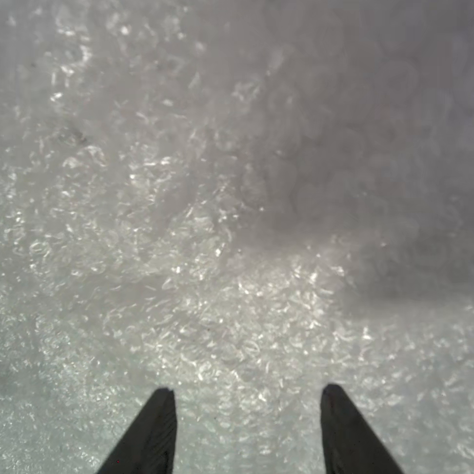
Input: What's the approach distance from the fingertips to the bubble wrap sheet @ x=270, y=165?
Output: 4.5 cm in the pointing direction.
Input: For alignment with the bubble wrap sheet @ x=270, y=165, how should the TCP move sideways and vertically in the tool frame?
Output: Shift 0.8 cm right and 5.4 cm up.
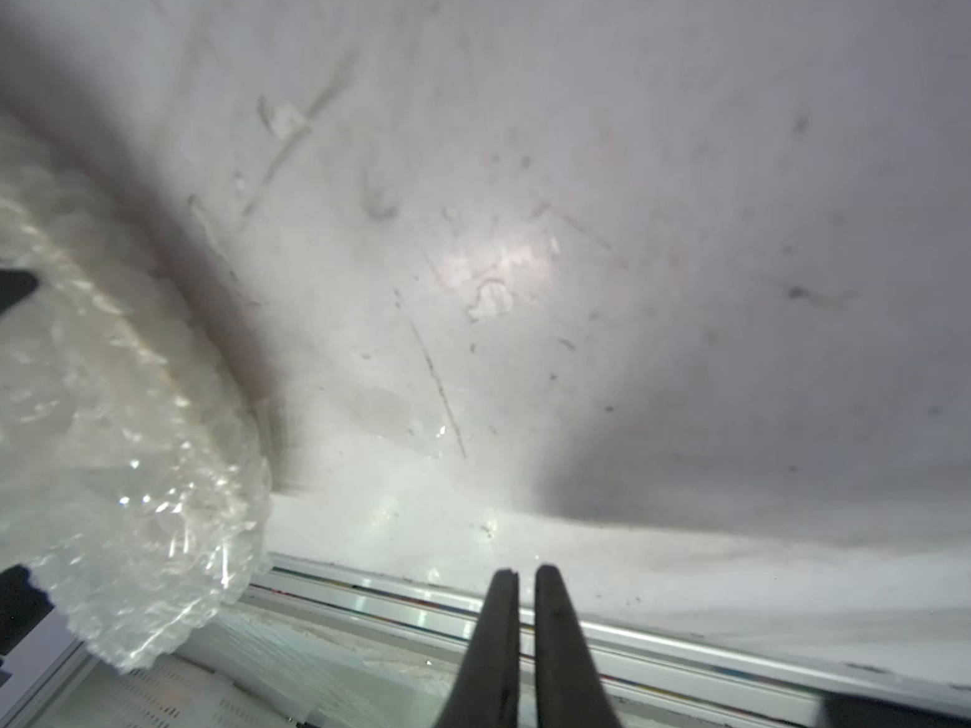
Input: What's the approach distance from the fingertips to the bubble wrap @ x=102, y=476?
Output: 1.7 cm in the pointing direction.
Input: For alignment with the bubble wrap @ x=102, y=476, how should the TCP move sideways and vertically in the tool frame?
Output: Shift 10.5 cm left and 1.6 cm up.
